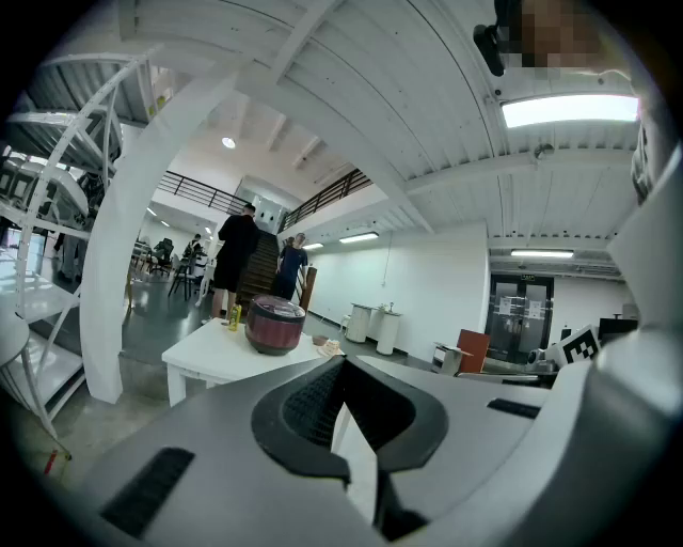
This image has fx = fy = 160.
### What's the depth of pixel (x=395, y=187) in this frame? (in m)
1.924 m from the camera.

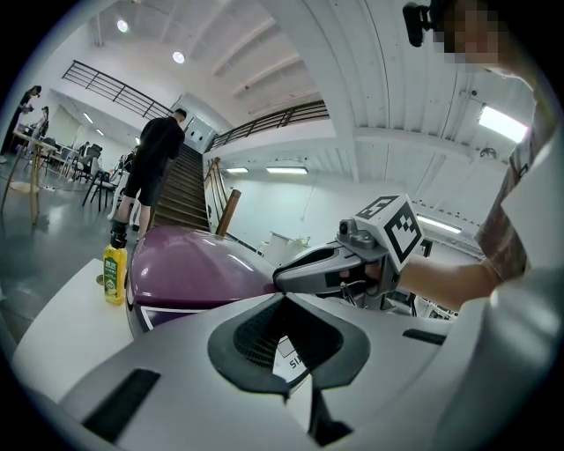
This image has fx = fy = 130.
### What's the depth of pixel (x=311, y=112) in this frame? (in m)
2.175 m from the camera.

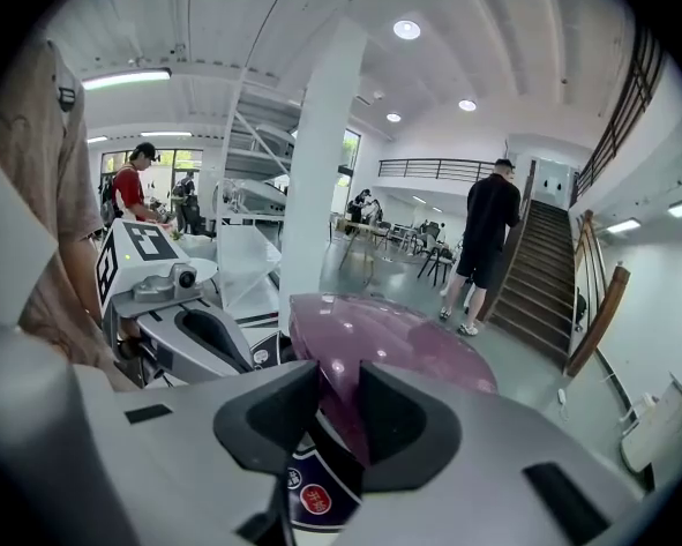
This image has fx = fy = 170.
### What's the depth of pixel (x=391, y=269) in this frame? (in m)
3.264 m from the camera.

